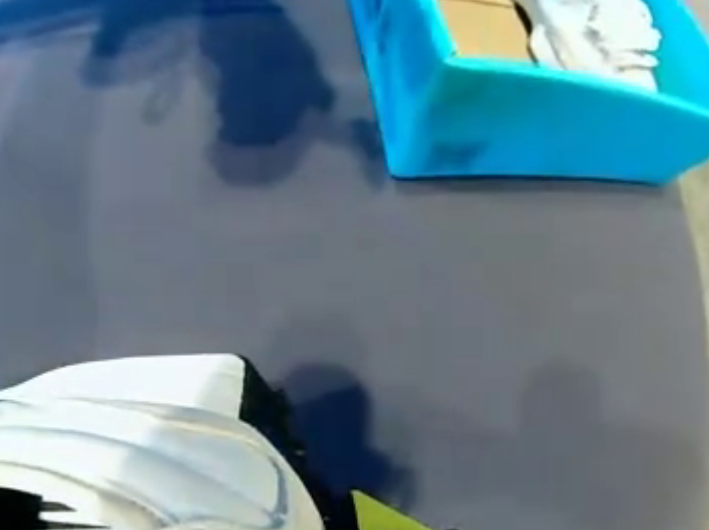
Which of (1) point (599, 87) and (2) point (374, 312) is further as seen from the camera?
(2) point (374, 312)

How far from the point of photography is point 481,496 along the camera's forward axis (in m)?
0.274

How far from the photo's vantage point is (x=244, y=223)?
0.304m

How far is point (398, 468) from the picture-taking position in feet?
0.899

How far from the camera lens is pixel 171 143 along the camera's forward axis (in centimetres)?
31.5

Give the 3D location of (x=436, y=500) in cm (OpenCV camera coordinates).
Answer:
(6.4, 16.9, 27.1)

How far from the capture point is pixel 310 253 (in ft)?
0.994

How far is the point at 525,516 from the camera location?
27.3 centimetres

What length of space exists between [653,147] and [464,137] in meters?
0.173

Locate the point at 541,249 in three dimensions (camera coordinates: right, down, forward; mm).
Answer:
(152, -17, 323)

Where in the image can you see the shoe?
[31,518]

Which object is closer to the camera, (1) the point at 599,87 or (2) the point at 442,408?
(1) the point at 599,87

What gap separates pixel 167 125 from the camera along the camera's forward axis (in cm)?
31.9

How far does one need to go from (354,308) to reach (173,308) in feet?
0.429

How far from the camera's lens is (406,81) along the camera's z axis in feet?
0.806

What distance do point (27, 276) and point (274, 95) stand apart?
258 mm

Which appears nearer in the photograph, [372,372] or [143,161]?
[372,372]

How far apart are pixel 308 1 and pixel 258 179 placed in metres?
0.212
